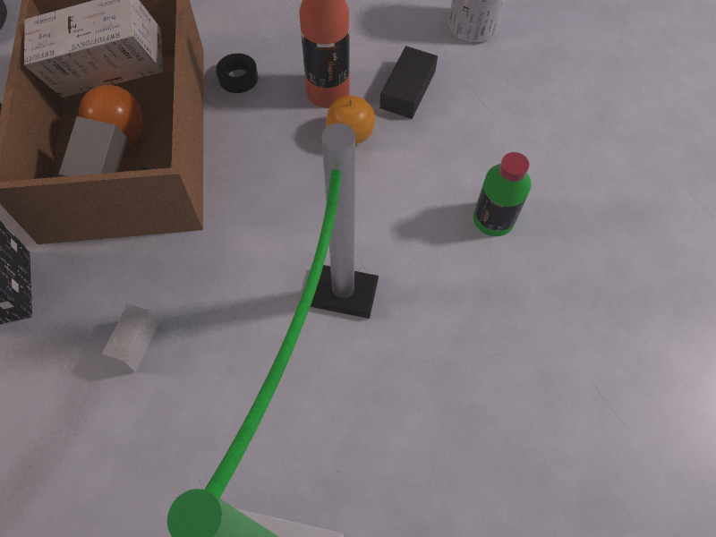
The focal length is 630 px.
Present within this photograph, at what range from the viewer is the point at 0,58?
90.4 centimetres

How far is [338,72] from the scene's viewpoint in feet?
2.669

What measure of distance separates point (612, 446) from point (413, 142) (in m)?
0.442

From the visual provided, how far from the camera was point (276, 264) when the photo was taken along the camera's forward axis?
2.495 feet

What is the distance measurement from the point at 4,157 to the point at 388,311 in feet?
1.499

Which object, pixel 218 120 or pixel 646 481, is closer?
pixel 646 481

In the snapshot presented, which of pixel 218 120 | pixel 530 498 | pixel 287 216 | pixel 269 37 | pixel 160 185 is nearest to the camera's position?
pixel 530 498

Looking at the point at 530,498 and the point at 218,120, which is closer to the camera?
the point at 530,498

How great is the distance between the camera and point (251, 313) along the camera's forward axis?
0.732m

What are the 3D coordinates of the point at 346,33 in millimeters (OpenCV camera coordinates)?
(-14, -287, 773)

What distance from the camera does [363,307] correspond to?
0.720 m

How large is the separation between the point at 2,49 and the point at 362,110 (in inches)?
21.40

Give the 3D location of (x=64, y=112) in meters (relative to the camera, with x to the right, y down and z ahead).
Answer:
(-0.398, -0.212, 0.858)

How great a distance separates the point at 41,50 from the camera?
2.436ft

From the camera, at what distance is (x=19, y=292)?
70.7 centimetres

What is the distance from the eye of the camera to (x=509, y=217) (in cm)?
74.2

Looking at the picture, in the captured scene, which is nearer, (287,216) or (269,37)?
(287,216)

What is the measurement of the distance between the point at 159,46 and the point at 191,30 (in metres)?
0.053

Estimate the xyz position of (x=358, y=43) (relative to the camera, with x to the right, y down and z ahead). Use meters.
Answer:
(0.001, -0.329, 0.923)

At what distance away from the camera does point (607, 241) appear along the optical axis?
2.555 ft

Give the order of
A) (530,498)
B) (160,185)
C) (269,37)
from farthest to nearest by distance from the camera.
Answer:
(269,37) > (160,185) > (530,498)

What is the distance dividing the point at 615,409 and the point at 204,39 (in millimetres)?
739

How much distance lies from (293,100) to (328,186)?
38.7cm
